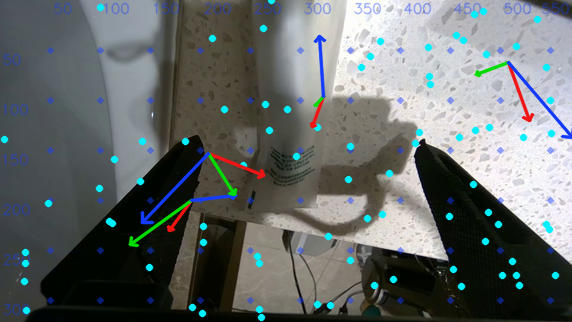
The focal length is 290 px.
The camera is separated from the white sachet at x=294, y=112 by 11.4 cm.
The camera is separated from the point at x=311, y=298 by 165.8 cm.
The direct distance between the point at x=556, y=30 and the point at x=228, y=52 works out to 12.8 cm.
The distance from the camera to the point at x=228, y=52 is 11.6 cm.
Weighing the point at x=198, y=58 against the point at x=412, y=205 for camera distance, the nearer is the point at x=198, y=58.
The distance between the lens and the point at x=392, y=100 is 12.7 cm.
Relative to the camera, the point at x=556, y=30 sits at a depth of 11.2 cm.
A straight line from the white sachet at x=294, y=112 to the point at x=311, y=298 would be 174.1 cm long.
